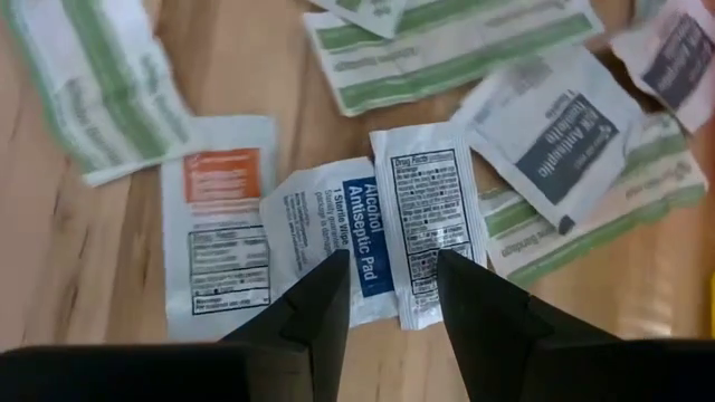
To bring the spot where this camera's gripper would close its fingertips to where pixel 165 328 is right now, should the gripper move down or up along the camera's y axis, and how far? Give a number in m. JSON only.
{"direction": "down", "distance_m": 0.018}

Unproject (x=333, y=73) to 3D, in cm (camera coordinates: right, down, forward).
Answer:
(-1.0, -3.9, 11.1)

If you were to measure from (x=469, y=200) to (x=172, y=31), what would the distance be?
0.344 feet

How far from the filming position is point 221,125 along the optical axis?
107 millimetres

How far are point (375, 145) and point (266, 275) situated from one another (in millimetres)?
51

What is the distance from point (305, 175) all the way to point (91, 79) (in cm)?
6.4

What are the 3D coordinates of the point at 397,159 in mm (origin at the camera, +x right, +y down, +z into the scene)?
(10, -13, 113)

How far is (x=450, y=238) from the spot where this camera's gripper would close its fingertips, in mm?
18

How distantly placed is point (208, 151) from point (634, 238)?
14.8 cm

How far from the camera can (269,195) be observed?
0.106 metres

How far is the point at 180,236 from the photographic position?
0.339 feet

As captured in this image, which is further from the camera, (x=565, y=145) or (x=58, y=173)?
(x=565, y=145)

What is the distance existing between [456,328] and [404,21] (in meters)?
0.094

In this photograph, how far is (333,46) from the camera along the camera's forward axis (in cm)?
11.2

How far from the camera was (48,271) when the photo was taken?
0.325ft

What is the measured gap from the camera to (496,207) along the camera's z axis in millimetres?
118

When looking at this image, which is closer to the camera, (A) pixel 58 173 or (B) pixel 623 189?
(A) pixel 58 173

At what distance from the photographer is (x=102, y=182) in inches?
4.01

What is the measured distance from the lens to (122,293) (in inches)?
4.00

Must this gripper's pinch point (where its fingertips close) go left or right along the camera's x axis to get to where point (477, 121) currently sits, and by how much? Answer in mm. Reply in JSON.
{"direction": "right", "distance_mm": 26}

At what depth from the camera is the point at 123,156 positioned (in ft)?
0.332

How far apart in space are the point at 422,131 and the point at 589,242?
7.1 centimetres

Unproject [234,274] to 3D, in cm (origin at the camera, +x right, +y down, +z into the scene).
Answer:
(-3.8, 2.1, 10.5)

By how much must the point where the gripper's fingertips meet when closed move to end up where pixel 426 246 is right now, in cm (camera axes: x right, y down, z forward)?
(0.9, -0.4, 0.3)

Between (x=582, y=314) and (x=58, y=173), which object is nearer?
(x=58, y=173)
